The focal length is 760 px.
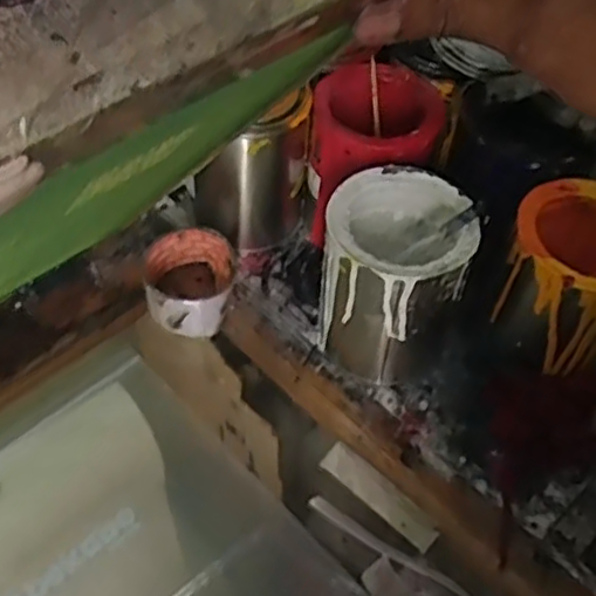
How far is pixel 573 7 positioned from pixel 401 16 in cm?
4.8

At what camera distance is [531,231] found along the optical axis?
0.550 meters

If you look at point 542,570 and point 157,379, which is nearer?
point 542,570

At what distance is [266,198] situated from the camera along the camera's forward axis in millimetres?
670

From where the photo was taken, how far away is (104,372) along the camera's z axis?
61.3cm

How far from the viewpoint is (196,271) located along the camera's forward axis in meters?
0.684

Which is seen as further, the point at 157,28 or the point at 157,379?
the point at 157,379

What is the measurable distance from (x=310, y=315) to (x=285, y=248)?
2.99 inches

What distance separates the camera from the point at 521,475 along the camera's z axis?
0.587 metres

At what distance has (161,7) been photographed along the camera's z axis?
0.182 m

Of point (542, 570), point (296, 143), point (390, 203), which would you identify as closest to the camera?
point (542, 570)

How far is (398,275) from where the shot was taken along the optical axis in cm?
52.0

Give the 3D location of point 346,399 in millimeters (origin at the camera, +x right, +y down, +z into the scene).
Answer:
(39, 82, 619)

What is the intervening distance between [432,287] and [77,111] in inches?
15.71

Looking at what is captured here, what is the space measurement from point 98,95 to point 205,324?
460mm

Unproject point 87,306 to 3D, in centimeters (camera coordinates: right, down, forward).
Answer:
(-18.0, 0.7, 65.3)

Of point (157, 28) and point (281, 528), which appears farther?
point (281, 528)

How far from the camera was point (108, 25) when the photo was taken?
17.5 cm

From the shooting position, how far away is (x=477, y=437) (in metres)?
0.603

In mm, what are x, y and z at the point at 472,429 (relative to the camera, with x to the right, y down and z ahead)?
(139, 104, 607)

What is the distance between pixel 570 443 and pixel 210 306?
305mm

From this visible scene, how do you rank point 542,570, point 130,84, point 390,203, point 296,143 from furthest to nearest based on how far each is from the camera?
point 296,143
point 390,203
point 542,570
point 130,84
